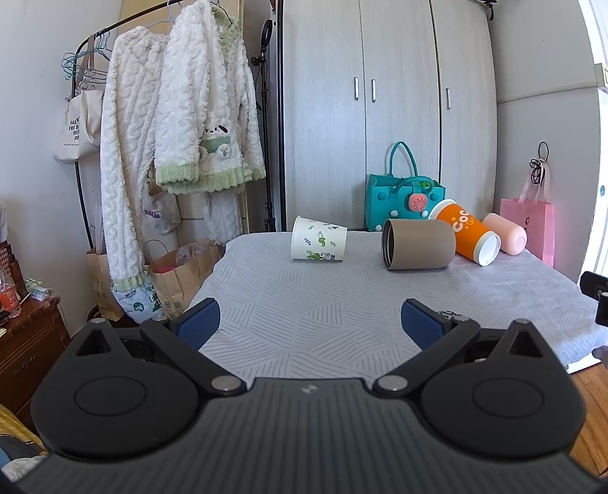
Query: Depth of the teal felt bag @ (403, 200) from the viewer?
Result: 966 millimeters
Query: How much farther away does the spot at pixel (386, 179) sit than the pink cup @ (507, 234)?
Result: 620 millimeters
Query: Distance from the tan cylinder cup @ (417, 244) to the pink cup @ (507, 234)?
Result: 232 millimeters
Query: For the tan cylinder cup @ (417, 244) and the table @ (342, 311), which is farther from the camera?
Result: the tan cylinder cup
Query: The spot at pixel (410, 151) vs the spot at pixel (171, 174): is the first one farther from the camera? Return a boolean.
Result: true
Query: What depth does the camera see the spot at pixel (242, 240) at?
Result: 522 millimeters
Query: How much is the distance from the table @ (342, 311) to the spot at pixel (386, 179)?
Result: 853 millimeters
